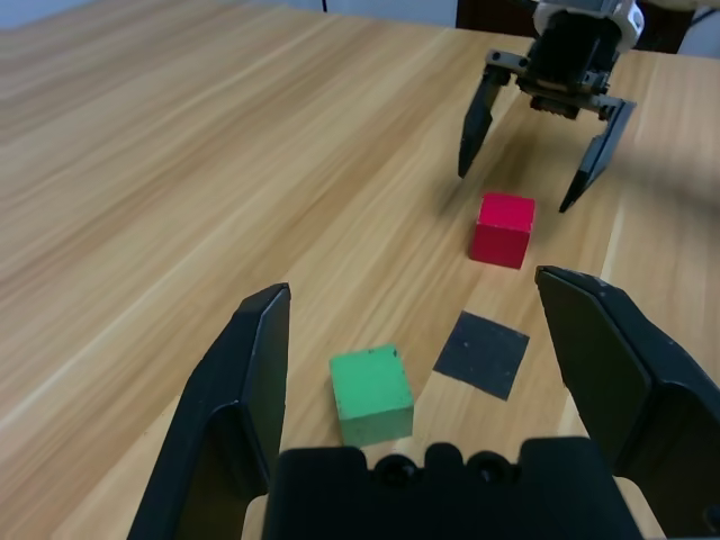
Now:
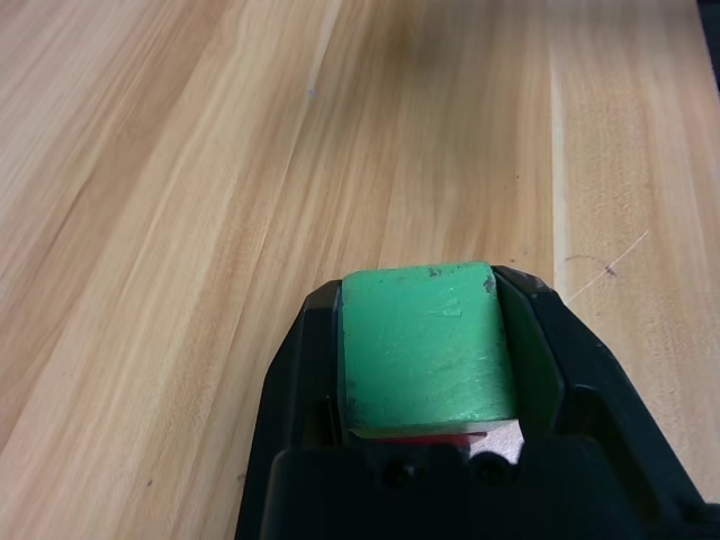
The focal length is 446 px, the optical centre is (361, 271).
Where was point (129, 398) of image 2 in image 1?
[323, 301]
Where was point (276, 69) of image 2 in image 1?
[441, 166]
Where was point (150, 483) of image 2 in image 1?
[326, 342]
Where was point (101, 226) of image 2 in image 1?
[325, 219]
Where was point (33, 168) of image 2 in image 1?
[294, 183]
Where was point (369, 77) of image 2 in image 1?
[497, 182]
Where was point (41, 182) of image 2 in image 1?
[296, 191]
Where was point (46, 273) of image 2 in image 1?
[291, 233]
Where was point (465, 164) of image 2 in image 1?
[547, 239]
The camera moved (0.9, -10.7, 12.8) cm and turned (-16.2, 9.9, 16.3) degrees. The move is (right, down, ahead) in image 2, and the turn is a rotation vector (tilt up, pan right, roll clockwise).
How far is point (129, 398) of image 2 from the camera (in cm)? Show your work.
In image 1: (323, 301)
Lens distortion: small
With the camera's turn undone = (323, 301) rotated by (16.2, -9.9, -16.3) degrees = (235, 195)
Disparity in y = 195 - 398 = -203 px
Pixels from centre = 195 - 271 = -76 px
Depth = (focal length · move down - pixels from centre · move ahead) / disparity = (446 · (-10.7) - (-76) · 12.8) / (-203) = (-4772.2 - (-972.8)) / (-203) = -3799.4 / (-203) = 18.7 cm
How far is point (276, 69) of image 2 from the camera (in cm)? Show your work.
In image 1: (441, 166)
Lens distortion: small
With the camera's turn undone = (441, 166) rotated by (16.2, -9.9, -16.3) degrees = (313, 13)
Disparity in y = 13 - 69 = -56 px
Pixels from centre = 13 - 271 = -258 px
Depth = (focal length · move down - pixels from centre · move ahead) / disparity = (446 · (-10.7) - (-258) · 12.8) / (-56) = (-4772.2 - (-3302.4)) / (-56) = -1469.8 / (-56) = 26.2 cm
